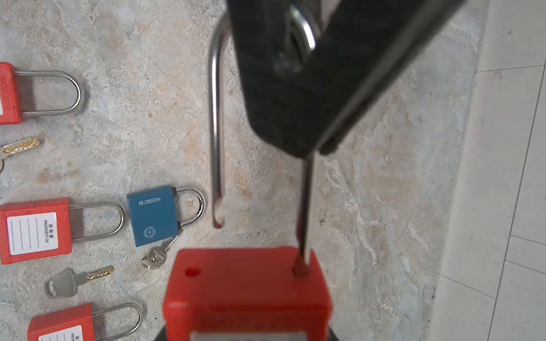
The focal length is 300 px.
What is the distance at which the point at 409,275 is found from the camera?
50.9 centimetres

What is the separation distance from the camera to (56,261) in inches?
9.10

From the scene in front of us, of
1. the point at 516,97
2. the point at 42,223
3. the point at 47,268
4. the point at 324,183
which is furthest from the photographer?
the point at 516,97

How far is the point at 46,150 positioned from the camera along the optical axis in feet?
0.709

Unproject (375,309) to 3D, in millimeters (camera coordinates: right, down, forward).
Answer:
(149, 195, 475)

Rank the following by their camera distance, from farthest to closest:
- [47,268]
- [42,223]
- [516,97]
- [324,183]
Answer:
[516,97] → [324,183] → [47,268] → [42,223]

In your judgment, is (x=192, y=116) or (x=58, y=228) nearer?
(x=58, y=228)

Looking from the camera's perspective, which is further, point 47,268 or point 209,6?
point 209,6

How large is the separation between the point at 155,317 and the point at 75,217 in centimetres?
12.1

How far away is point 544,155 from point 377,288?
0.974 ft

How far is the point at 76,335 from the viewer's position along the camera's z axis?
230mm

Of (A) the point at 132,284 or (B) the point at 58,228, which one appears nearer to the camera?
(B) the point at 58,228

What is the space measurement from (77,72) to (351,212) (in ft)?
1.131

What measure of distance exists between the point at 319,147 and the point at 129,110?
232 millimetres

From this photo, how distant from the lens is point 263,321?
6.8cm

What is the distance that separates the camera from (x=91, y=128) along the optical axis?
0.231 metres

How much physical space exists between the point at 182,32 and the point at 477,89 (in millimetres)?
510

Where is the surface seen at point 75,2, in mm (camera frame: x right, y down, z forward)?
(-152, -120, 213)

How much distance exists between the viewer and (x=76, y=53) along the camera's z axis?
218mm

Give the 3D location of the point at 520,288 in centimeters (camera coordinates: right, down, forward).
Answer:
(36.1, 16.2, 49.6)

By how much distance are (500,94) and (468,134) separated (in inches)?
2.72

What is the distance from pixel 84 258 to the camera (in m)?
0.243

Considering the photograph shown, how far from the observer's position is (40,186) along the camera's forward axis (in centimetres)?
21.8
